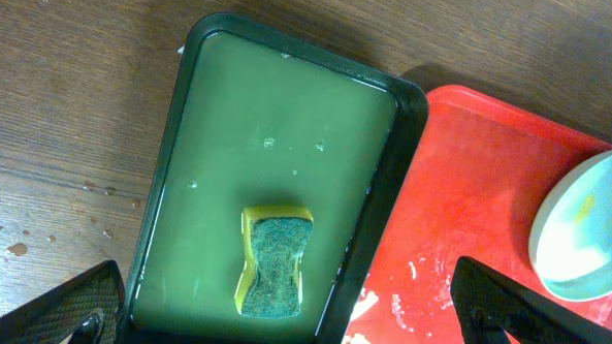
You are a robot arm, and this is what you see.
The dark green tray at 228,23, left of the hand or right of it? left
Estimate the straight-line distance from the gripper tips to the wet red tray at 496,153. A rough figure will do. 32 centimeters
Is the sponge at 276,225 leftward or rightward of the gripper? left
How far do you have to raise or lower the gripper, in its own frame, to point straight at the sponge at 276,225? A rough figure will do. down: 9 centimeters
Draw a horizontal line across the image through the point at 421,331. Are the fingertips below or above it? above
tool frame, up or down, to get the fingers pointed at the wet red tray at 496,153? down
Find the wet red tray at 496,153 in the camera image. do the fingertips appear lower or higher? lower
